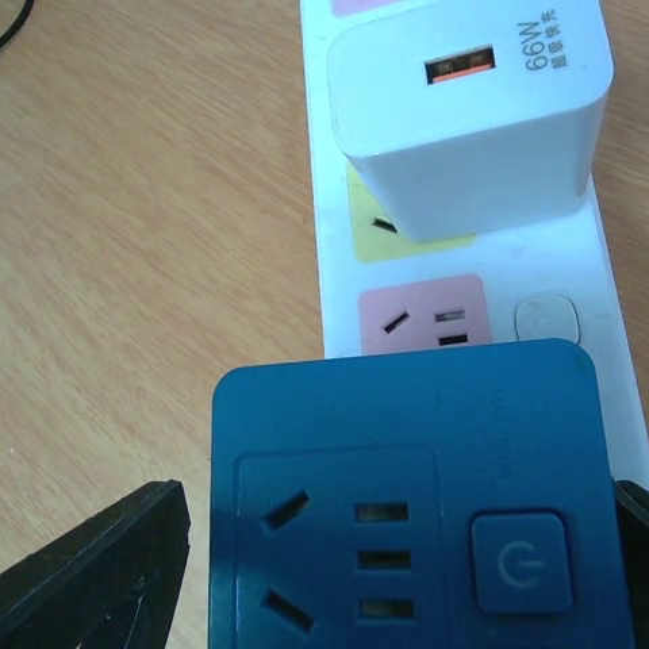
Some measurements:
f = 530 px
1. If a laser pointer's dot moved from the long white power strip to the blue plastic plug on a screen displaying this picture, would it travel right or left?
left
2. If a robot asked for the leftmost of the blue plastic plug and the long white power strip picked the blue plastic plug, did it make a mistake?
no
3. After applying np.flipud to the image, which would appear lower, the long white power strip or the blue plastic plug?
the long white power strip
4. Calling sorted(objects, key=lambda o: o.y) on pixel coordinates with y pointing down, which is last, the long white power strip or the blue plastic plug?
the blue plastic plug
